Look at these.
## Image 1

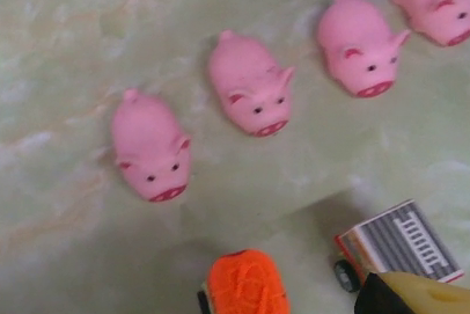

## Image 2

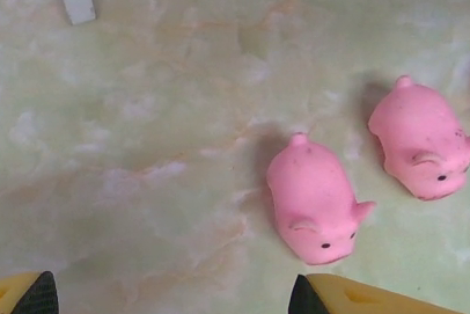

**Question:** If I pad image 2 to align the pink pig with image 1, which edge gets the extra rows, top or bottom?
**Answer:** Bottom

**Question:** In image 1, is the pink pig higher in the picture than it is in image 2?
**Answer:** Yes

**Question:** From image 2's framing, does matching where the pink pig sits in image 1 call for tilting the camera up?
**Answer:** No

